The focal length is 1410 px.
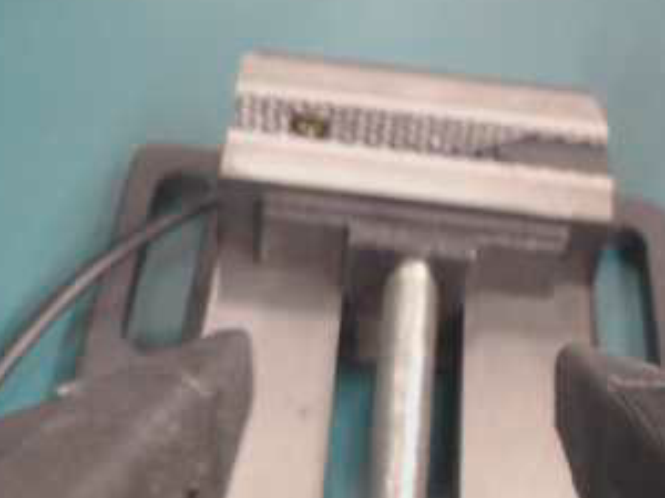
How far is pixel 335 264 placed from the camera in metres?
0.377

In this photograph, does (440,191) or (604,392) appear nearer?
(604,392)

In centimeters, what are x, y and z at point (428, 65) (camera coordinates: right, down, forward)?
(3.4, -6.4, 49.5)

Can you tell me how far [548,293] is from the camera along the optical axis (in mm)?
382

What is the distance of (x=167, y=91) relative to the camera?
471 millimetres

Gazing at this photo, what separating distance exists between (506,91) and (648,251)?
72mm

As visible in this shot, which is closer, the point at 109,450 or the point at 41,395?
the point at 109,450

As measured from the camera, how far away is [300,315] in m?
0.370

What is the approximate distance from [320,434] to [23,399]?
0.087m

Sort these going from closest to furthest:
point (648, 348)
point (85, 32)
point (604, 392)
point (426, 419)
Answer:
point (604, 392), point (426, 419), point (648, 348), point (85, 32)

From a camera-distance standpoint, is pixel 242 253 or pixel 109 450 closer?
pixel 109 450

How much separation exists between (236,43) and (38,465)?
40.4cm

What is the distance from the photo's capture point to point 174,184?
436 mm

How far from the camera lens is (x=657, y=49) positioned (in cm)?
51.5

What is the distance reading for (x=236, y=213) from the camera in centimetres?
37.6

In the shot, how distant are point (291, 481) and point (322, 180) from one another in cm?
8.1

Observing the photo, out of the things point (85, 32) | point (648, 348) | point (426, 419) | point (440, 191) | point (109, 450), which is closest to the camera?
point (109, 450)

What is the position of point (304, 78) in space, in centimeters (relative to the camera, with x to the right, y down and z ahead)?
(-0.8, -4.8, 39.7)

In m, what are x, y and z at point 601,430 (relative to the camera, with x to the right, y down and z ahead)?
(0.025, 0.017, 0.129)

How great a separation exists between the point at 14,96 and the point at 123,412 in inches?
14.36

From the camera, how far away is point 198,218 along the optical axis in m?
0.431

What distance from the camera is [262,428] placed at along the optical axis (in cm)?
34.3

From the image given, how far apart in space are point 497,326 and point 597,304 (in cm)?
6.2
